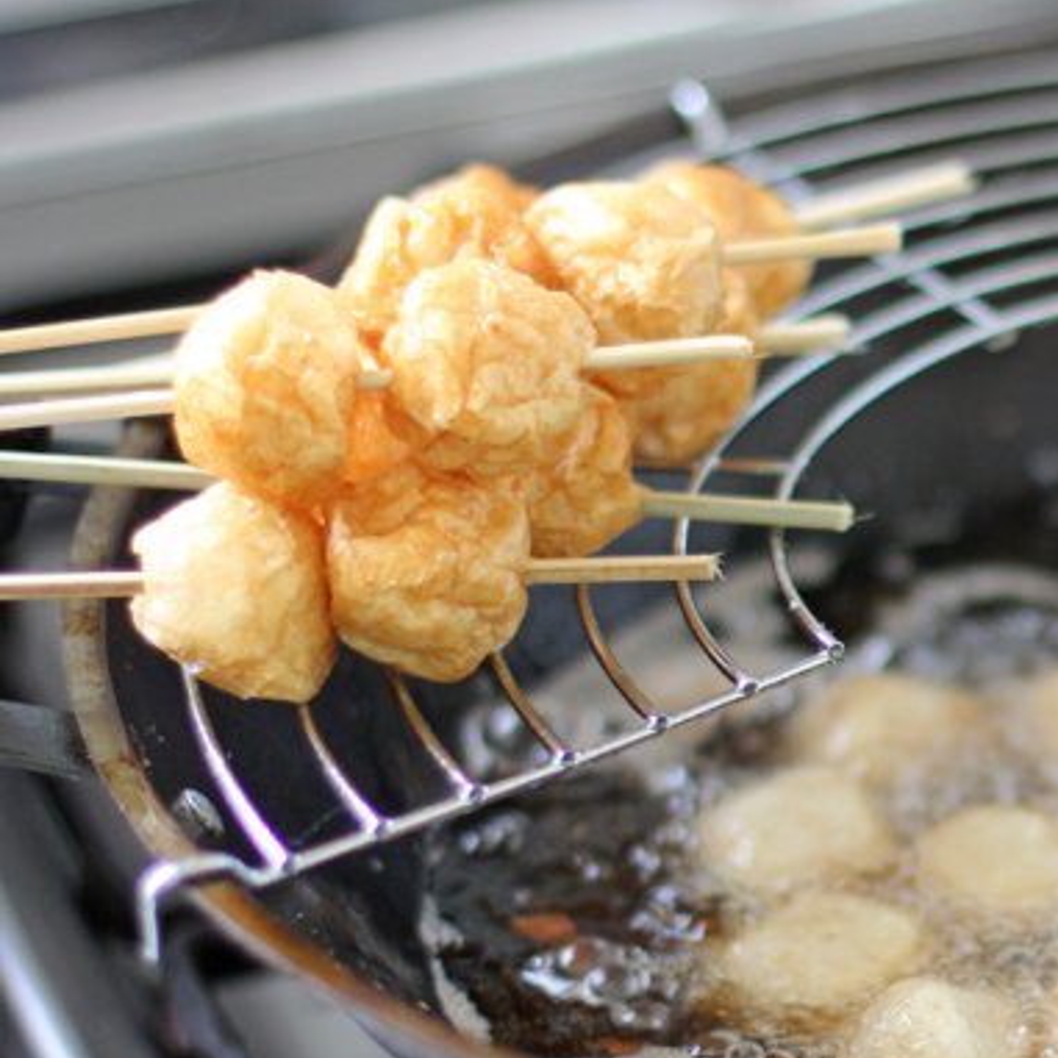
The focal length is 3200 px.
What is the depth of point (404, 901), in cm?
62.1
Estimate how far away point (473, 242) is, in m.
0.577
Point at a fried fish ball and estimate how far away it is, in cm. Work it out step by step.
Pixel: (270, 387)
Edges: (267, 495), (273, 273)
Size in pixels = sqrt((273 - 267)**2 + (495 - 273)**2) = 222 px
Actual size ~ 3.7 cm
Distance = focal length * actual size / size in pixels = 3200 * 3.7 / 222 = 53.3 cm
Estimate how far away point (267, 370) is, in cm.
52.8
